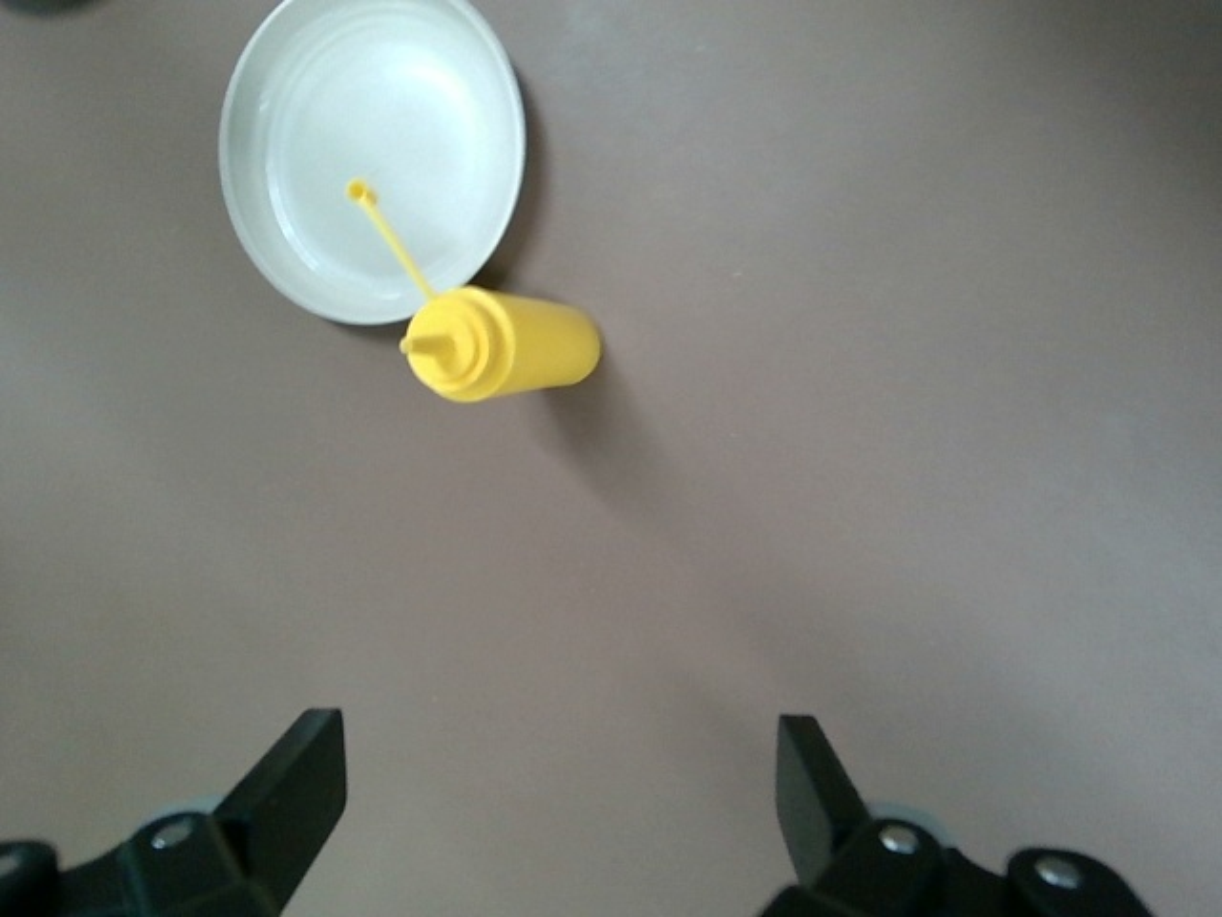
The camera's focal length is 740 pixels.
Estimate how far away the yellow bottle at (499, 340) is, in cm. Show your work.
True size ≈ 4.3 cm
Endpoints: (491, 294), (509, 391)
Apparent size = sqrt((509 - 491)^2 + (391 - 294)^2) = 99 px
Depth = focal length * true size / apparent size = 740 * 4.3 / 99 = 32.1 cm
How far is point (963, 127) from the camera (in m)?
0.375
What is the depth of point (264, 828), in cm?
11.6
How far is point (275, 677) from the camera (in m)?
0.530
